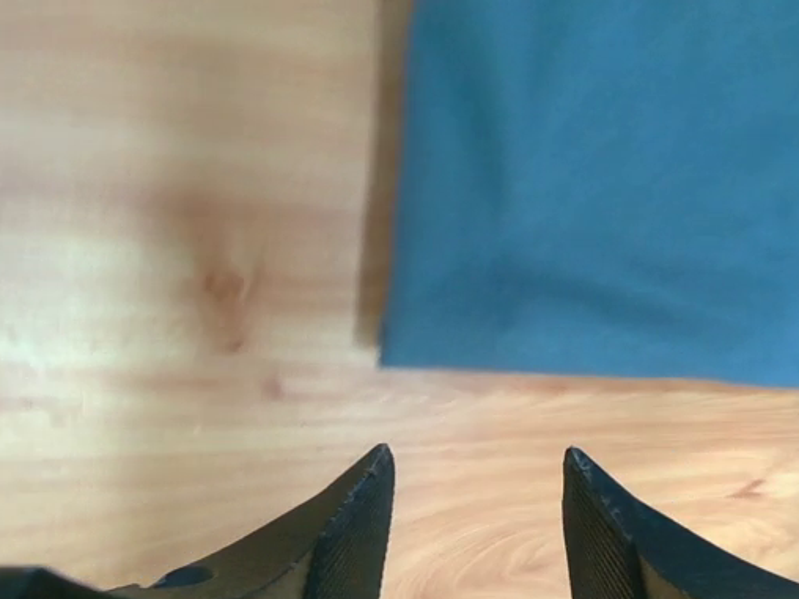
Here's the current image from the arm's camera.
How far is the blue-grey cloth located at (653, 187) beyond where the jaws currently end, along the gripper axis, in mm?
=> 121 millimetres.
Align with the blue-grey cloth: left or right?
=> Right.
